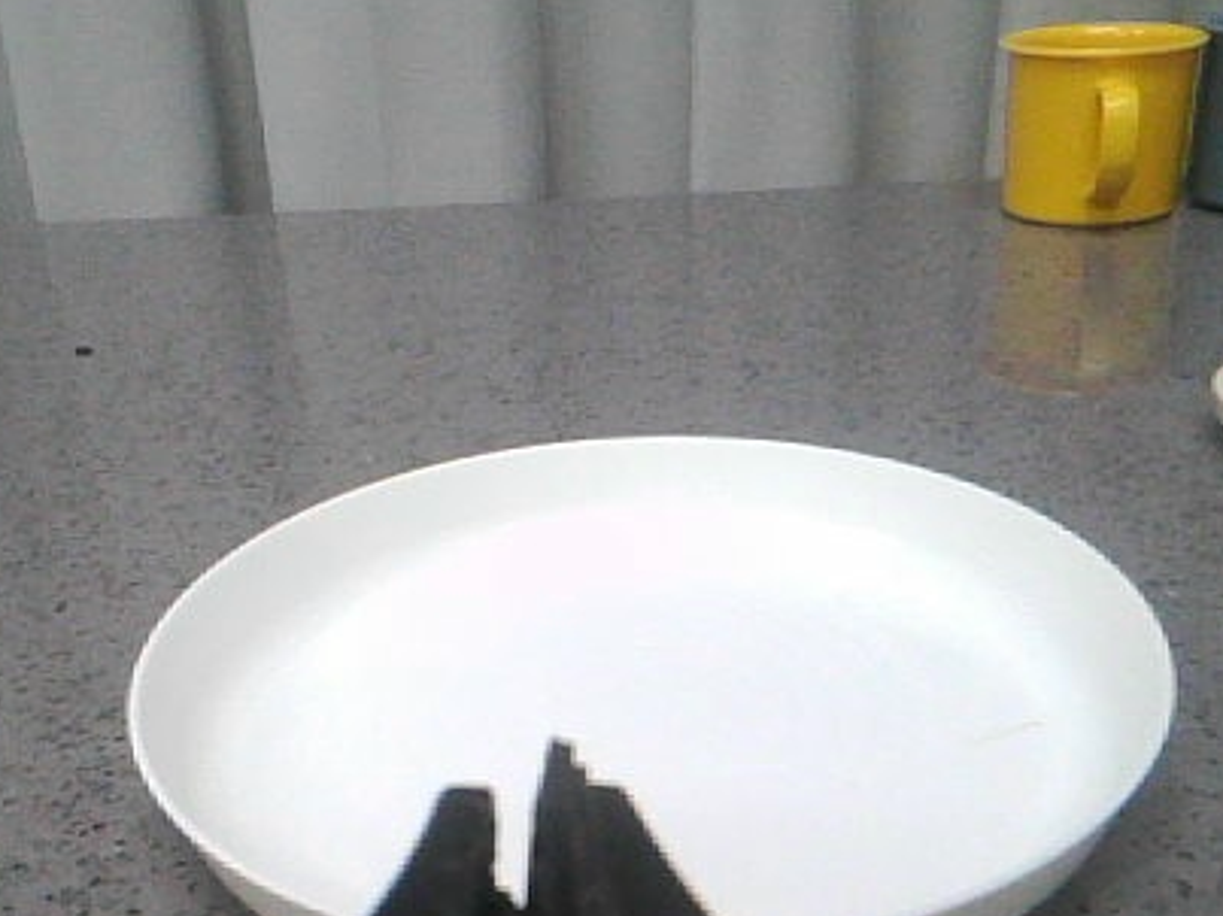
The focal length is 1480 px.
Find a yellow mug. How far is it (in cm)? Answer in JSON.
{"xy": [1100, 89], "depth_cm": 55.8}
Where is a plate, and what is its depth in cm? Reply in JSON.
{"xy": [872, 693], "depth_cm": 28.2}
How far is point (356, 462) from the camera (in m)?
0.414
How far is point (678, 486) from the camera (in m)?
0.354
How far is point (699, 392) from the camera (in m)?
0.451
